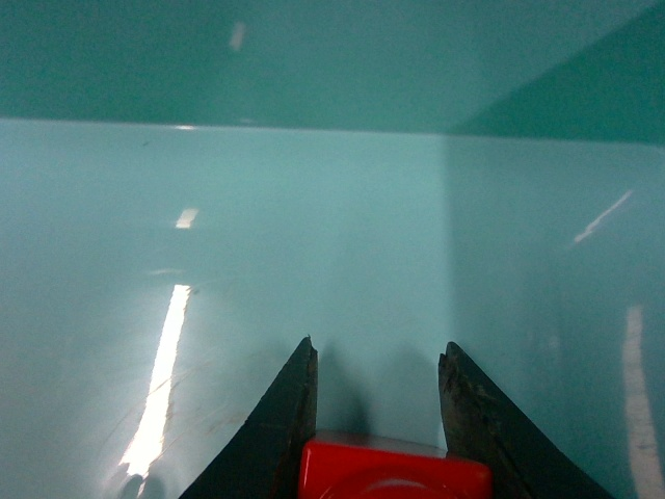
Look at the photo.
How far apart are the point at (318, 120) and the red block at (394, 473) in real space, point to point? Tell me briefly.
approx 10.0 cm

Tell me how far into the scene the red block at (394, 473) sits, measured from the camera. Tell me briefly.
Estimated at 7.1 cm.

Find the distance between the point at (449, 219) and the point at (530, 408). Tell me briefly.
That's roughly 5.6 cm.

Along the viewing direction, how far away is the point at (84, 363)? Tell me briefly.
The point at (84, 363) sits about 11.3 cm away.

Camera distance of the point at (388, 341)? Tell me briefly.
It's about 11.3 cm away.

